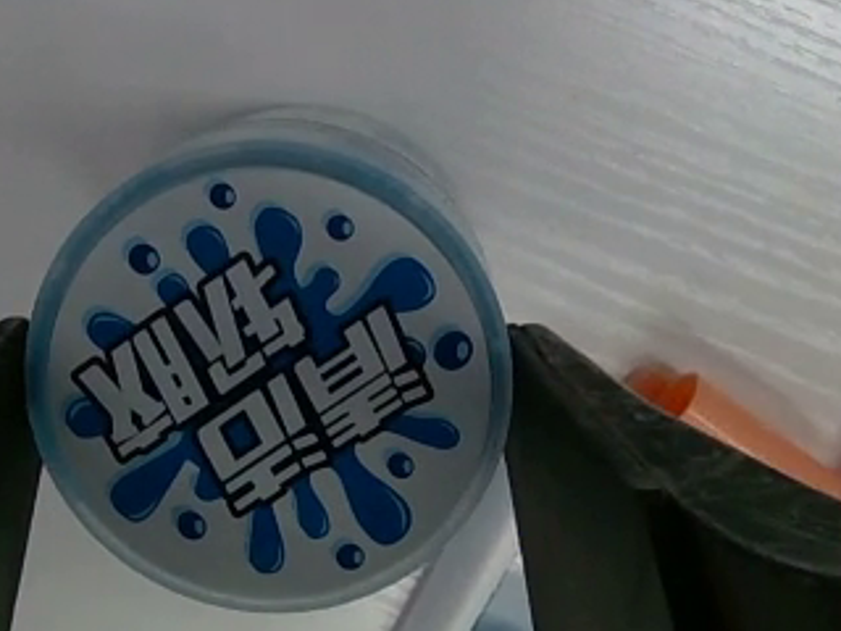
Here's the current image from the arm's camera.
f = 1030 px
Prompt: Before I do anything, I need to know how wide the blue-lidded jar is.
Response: 2.5 inches

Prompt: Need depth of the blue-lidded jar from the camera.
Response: 5.2 inches

